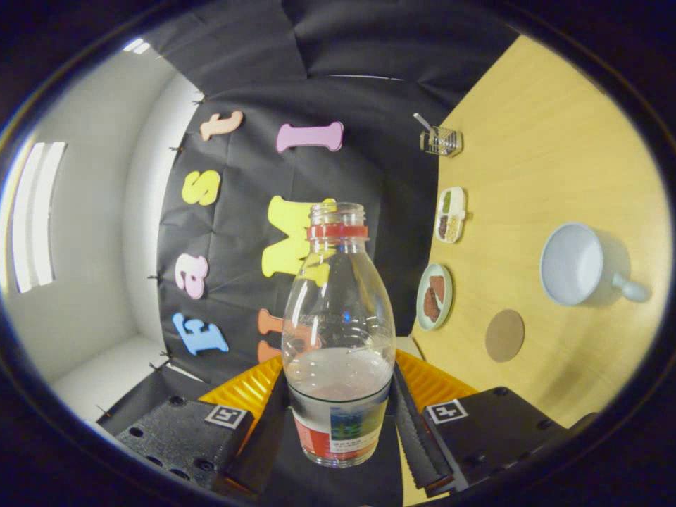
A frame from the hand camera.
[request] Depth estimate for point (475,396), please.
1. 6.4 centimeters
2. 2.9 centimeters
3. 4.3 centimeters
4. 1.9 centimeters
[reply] 1. 6.4 centimeters
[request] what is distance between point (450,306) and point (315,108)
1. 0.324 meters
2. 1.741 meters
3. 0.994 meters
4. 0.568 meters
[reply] 3. 0.994 meters
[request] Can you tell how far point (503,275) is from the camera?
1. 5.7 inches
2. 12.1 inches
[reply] 2. 12.1 inches
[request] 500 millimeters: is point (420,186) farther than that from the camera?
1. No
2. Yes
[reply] 2. Yes
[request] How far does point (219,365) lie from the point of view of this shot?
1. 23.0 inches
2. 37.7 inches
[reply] 2. 37.7 inches
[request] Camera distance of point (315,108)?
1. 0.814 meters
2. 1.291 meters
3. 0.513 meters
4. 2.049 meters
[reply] 1. 0.814 meters
